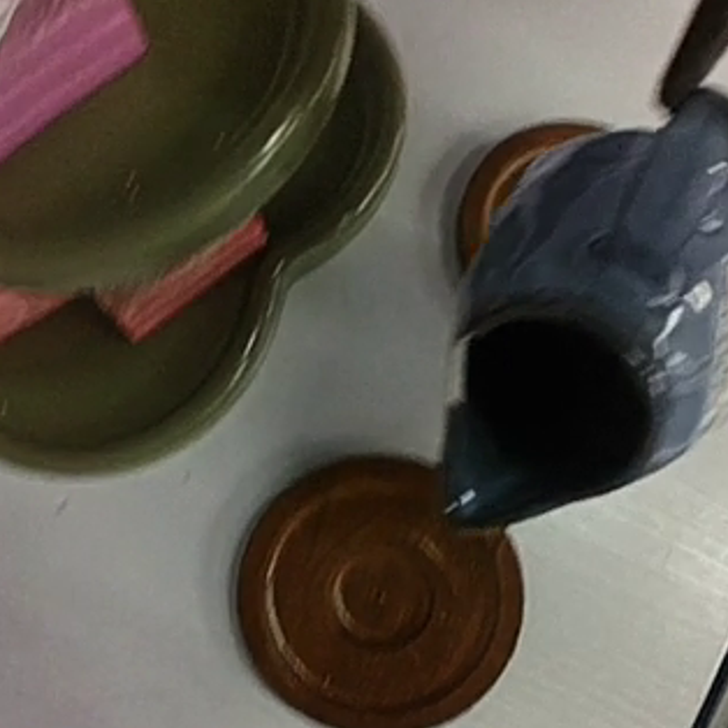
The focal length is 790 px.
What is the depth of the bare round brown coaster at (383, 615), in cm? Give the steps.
Physical size ≈ 10.8 cm
Opposite edges: (272, 504), (479, 697)
Size in the image = √((479 - 272)² + (697 - 504)²) = 283 px
Depth = focal length · physical size / size in the image = 790 · 10.8 / 283 = 30.1 cm
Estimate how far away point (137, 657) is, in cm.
28.5
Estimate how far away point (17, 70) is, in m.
0.151
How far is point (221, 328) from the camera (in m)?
0.298
